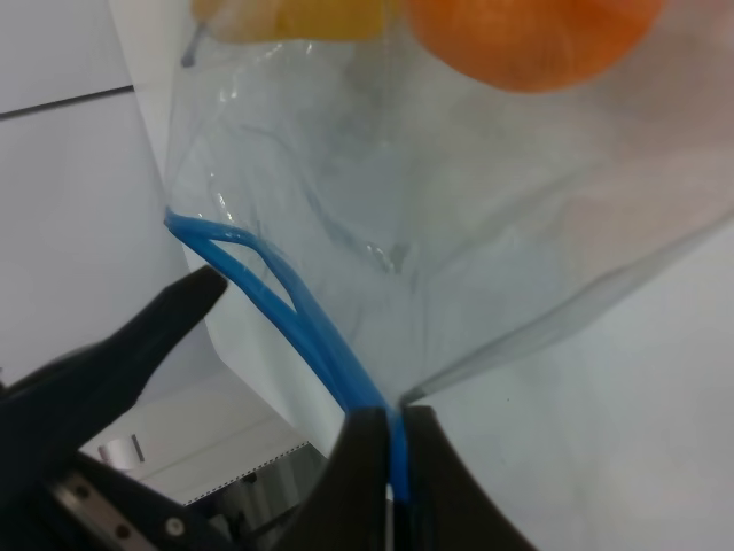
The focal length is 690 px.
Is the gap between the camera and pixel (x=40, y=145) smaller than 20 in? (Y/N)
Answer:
N.
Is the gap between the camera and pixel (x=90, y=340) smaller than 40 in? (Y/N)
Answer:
Y.
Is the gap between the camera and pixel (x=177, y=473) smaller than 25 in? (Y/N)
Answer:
N.
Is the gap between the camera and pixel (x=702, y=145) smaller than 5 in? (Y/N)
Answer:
N.
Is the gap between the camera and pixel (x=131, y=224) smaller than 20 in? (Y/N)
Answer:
N.
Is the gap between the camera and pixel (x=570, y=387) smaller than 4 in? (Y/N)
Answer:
N.
